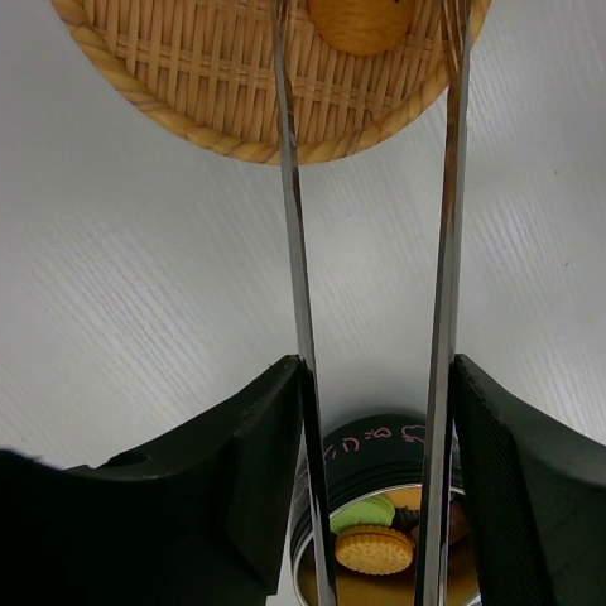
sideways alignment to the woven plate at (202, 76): Left: 3 inches.
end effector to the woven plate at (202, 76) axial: 5 inches.
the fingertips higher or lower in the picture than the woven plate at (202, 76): Lower.
